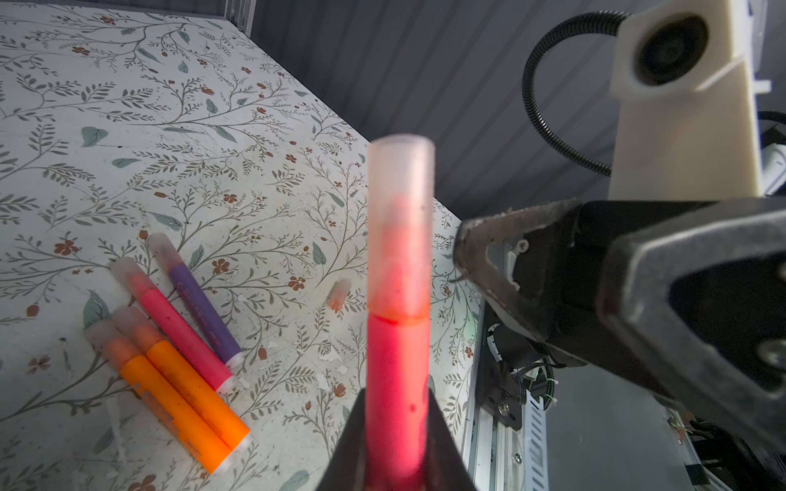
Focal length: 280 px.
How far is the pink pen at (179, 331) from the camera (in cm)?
22.0
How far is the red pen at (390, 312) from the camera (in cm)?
6.1
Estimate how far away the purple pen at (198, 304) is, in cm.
25.1
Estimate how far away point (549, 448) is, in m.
0.369
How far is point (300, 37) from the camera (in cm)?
60.1
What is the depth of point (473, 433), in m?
0.321
